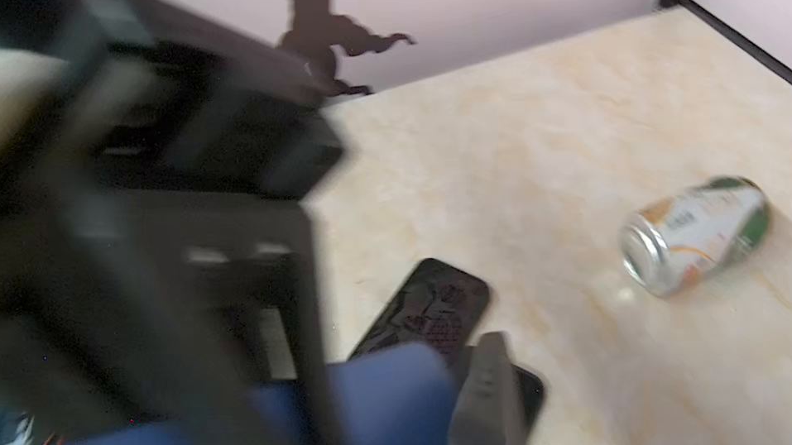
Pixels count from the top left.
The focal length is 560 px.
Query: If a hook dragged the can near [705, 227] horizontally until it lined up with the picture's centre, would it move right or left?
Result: Left.
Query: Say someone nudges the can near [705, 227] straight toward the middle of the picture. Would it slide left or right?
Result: Left.
